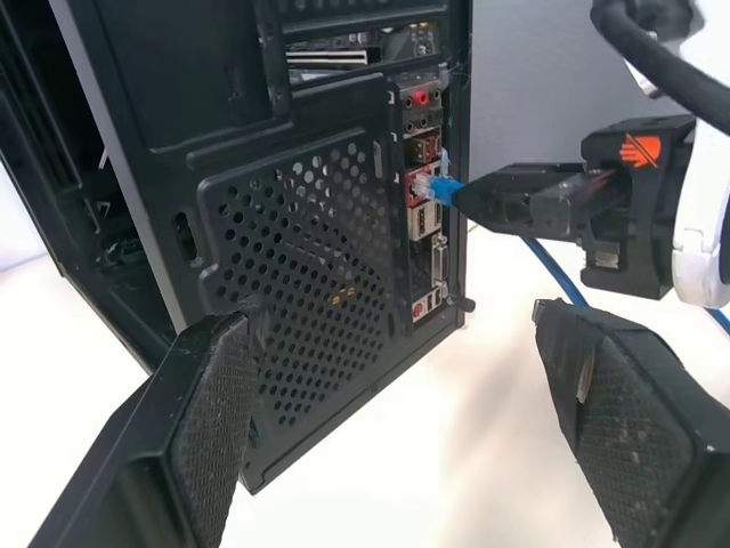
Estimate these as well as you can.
Q: Give the 3D distance separating the surface at (662, 367) and the surface at (338, 385). Use cm. Tell me briefly.
A: Close to 20.4 cm.
Q: which of the surface at (373, 163) and the surface at (485, 307) does the camera see from farther away
Tell me briefly.
A: The surface at (485, 307) is the more distant one.
Q: Please report the distance between the lens and the surface at (491, 452). Use cm. Tell me briefly.
A: The surface at (491, 452) sits about 24.5 cm away.
Q: I need to know which of the surface at (192, 73) and the surface at (232, 260) is farther from the camera. Tell me briefly.
A: That would be the surface at (232, 260).
